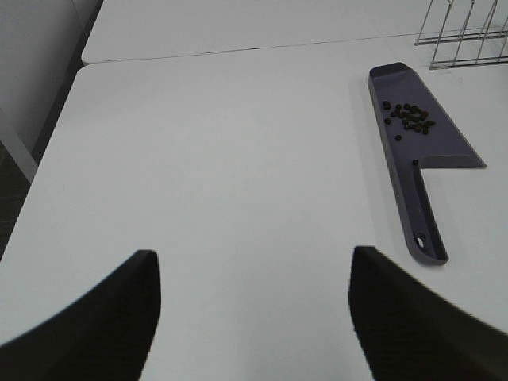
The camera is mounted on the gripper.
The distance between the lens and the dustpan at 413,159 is 18.9 in.
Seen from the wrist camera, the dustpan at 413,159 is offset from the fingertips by 7.9 in to the right.
